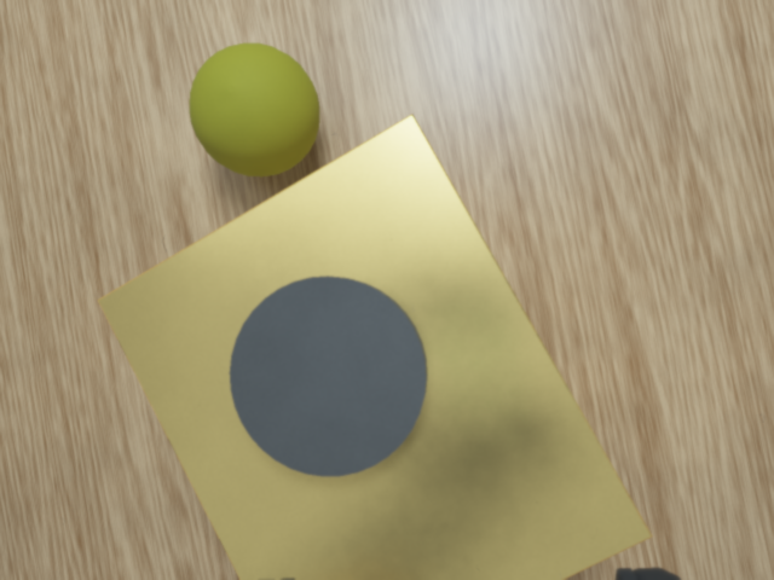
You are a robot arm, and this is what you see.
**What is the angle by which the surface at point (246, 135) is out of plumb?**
53 degrees.

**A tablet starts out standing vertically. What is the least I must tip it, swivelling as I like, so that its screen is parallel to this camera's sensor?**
83 degrees.

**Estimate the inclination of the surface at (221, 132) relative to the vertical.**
53 degrees.

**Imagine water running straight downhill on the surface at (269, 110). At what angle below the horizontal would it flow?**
36 degrees.

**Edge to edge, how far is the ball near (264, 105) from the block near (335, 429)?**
1.9 cm.

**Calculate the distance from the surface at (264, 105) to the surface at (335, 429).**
10.2 cm.

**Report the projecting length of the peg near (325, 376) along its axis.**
0.8 cm.

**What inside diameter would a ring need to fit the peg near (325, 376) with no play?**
5.2 cm.

